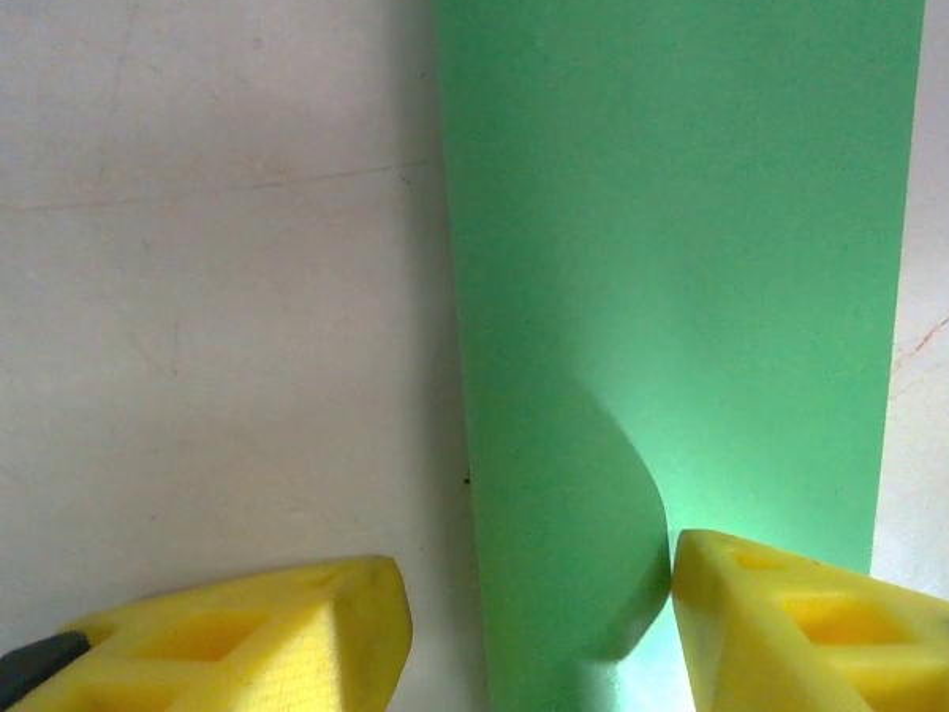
Robot: what's my move to the paper seen at <633, 477> in my own frame, on all axes? Use a full sentence.
The gripper-frame move from the fingertips to the paper seen at <633, 477> is 1.6cm to the right, 1.5cm up and 0.1cm forward.
